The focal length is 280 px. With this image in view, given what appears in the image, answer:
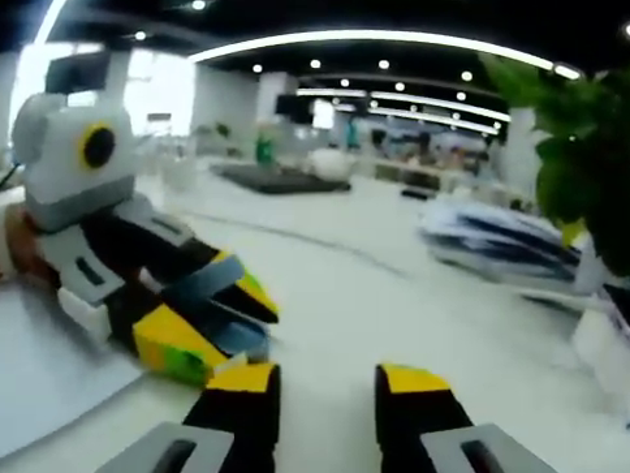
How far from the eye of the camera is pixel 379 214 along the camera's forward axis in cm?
45.8

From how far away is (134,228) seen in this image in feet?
0.469

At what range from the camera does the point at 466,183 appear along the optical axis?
2.437 meters

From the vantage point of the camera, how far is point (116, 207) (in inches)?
5.66

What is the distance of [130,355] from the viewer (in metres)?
0.113

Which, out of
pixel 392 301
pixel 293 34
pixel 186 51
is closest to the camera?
pixel 392 301

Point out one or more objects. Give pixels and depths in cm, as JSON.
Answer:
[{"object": "punch", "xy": [207, 291], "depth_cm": 12.2}]

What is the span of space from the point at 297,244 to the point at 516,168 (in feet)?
17.092

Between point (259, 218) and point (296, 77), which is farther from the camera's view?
point (296, 77)

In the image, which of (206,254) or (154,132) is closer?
(206,254)

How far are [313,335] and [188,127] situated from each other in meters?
5.397

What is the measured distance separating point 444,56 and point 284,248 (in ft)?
16.795

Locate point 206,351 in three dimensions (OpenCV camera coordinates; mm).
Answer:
(-45, 47, 100)

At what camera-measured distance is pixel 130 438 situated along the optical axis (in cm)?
7.0

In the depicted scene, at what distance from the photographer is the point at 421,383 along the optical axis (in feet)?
0.268

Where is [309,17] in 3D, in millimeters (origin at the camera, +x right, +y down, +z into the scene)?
(-116, -3194, 3097)

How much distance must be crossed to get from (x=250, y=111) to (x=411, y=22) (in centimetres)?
400.5

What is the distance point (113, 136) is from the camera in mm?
119
